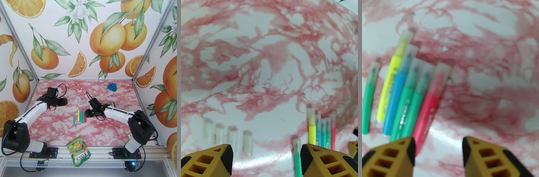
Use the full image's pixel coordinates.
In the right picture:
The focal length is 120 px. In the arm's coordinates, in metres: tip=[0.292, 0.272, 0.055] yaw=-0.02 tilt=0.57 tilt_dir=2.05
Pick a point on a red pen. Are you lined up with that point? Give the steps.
Red pen: at (428, 113)
Where the gripper would land: (454, 126)
Error right in the picture ≈ -0.026 m
Error up in the picture ≈ 0.016 m
Picture right, in the arm's axes = (cos(yaw), sin(yaw)) = (cos(-0.02), sin(-0.02)) = (1.000, -0.020)
Picture up, in the arm's axes = (-sin(yaw), cos(yaw)) = (0.020, 1.000)
Move = error right × picture right + error up × picture up = -0.026 × (1.000, -0.020) + 0.016 × (0.020, 1.000) = (-0.026, 0.017) m
New position = tip + move = (0.292, 0.272) + (-0.026, 0.017) = (0.266, 0.289) m
Distance to move = √((-0.026)² + 0.017²) = 0.031 m
Lined up (within 0.02 m)? 0.031 ≥ 0.02, so no
